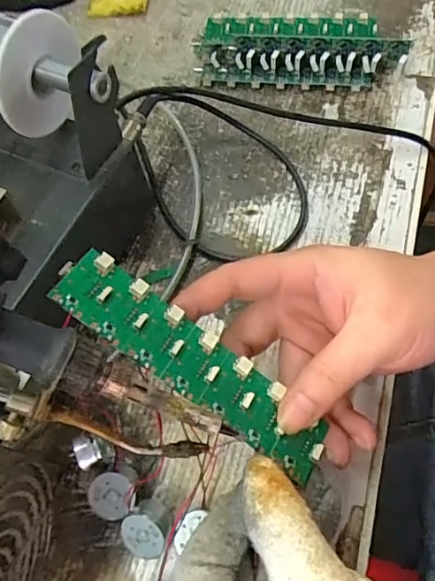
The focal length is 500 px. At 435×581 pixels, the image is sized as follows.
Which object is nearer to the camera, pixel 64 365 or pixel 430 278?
pixel 64 365

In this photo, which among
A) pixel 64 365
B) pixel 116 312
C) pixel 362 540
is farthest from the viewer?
pixel 362 540

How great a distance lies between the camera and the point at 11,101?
25.7 centimetres

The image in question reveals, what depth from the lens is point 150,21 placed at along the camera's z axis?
0.436 metres

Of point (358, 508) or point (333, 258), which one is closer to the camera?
point (333, 258)

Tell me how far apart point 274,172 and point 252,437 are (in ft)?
0.661

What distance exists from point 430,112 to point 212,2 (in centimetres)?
22.0

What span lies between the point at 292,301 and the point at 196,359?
5.7cm

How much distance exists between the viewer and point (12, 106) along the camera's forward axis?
0.259 meters

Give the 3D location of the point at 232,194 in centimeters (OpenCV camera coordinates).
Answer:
(1.1, -6.9, 35.7)

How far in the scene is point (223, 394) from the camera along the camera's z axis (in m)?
0.230

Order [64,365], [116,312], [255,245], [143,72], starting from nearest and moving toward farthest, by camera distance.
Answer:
[64,365], [116,312], [255,245], [143,72]

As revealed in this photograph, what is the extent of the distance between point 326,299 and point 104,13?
35.7 cm

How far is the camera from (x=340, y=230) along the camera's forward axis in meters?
0.338

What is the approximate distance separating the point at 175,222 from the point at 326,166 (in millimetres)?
117

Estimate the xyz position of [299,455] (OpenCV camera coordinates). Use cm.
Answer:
(3.7, 7.4, 23.2)

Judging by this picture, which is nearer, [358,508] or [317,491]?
[317,491]

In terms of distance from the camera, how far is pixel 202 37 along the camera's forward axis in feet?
1.317

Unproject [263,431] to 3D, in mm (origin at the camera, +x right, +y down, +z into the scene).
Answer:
(21, 63, 230)

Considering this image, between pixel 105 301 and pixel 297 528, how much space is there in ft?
0.391

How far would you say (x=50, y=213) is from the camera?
28.0cm

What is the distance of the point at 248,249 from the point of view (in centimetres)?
33.9

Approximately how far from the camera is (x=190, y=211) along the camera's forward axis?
35.3 cm
